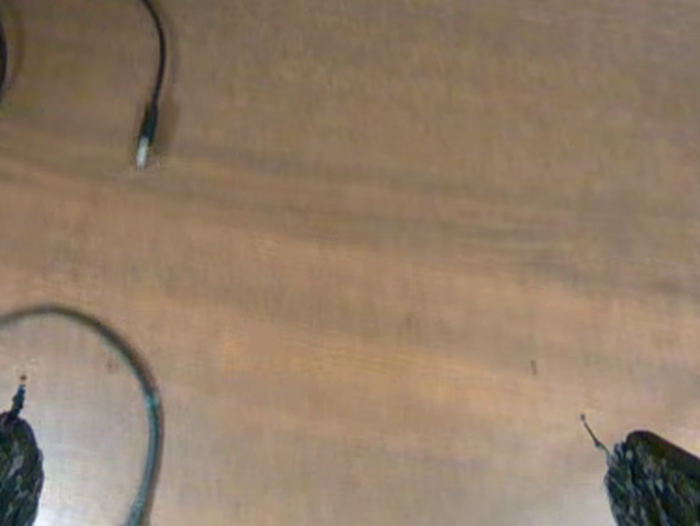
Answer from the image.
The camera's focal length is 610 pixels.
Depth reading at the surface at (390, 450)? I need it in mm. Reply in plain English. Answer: The surface at (390, 450) sits about 316 millimetres away.
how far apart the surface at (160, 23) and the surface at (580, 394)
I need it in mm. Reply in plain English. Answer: Around 315 millimetres, point to point.
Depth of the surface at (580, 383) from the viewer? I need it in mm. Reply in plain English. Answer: Roughly 318 millimetres.
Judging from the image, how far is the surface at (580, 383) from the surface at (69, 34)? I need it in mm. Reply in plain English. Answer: They're about 351 millimetres apart.
